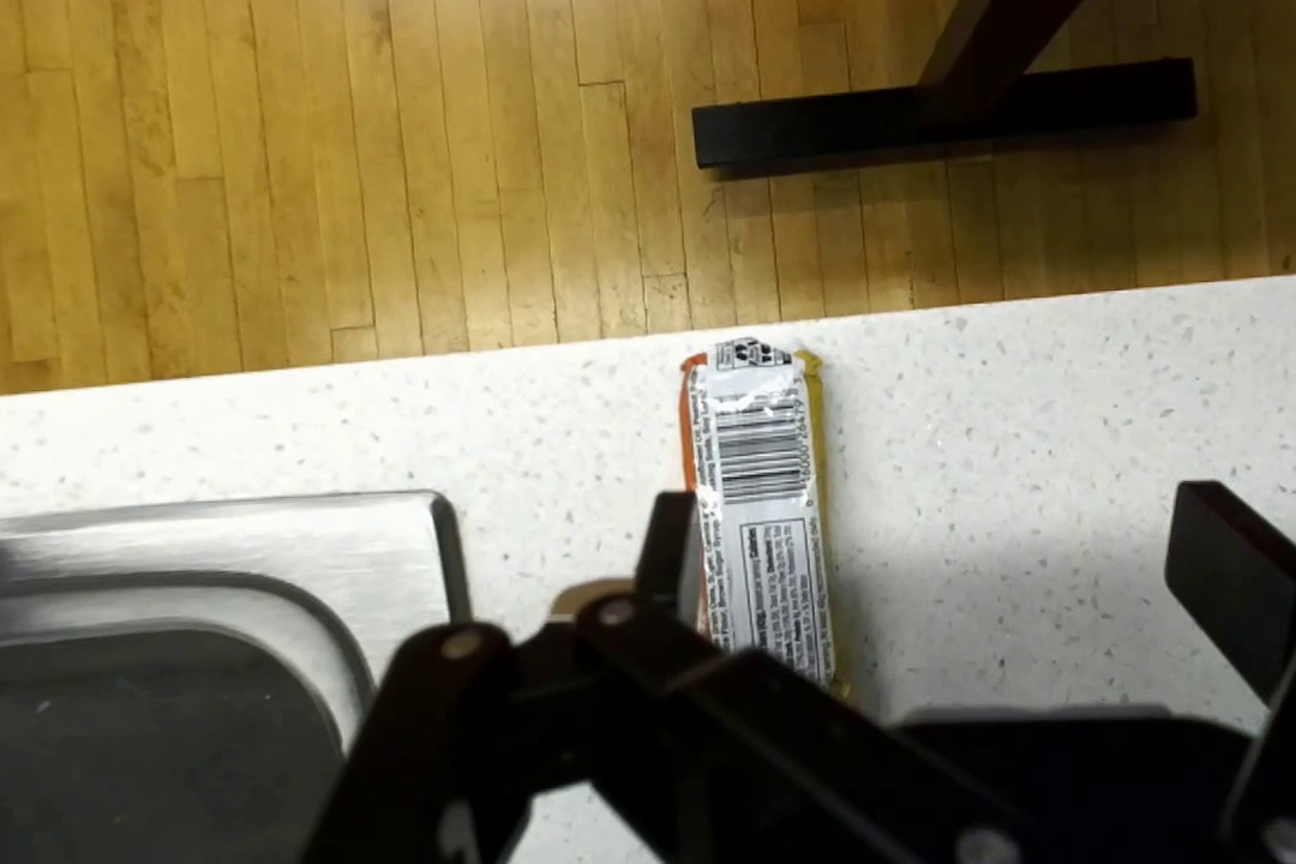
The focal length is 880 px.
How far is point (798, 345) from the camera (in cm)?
28.0
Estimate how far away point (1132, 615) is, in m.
0.282
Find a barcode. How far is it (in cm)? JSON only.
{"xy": [759, 430], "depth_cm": 25.4}
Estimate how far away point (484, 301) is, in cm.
114.2
